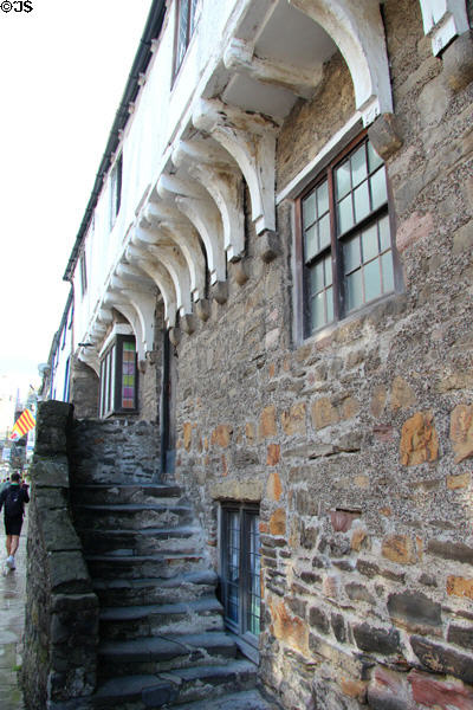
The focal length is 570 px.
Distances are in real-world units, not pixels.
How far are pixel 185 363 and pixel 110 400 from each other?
4102mm

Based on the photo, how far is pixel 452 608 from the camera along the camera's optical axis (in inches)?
107

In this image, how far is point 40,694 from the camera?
14.8 ft

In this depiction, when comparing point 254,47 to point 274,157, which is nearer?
point 254,47

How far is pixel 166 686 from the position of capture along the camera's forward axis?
4.53 meters

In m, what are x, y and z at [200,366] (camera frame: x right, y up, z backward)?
(-0.43, -0.14, -6.82)

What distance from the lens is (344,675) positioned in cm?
347

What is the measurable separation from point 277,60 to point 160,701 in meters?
5.13

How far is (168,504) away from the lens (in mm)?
6953

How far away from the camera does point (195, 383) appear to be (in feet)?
22.8

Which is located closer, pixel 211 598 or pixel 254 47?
pixel 254 47

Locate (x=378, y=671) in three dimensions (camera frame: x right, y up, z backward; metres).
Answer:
(0.80, -1.78, -3.19)

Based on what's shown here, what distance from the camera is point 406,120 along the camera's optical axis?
3.39 metres

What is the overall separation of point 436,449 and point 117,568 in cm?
401

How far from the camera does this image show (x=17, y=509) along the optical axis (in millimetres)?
10656

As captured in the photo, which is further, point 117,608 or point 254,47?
point 117,608

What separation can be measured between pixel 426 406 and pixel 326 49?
297 cm

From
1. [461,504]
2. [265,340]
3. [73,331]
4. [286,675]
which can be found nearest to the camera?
[461,504]

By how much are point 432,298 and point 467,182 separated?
2.00 ft

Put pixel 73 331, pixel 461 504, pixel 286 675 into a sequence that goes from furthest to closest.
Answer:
1. pixel 73 331
2. pixel 286 675
3. pixel 461 504

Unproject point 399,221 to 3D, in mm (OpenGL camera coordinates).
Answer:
(969, 793, -3377)

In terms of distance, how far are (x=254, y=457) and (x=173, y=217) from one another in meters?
3.28

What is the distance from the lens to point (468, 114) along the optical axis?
2.92m
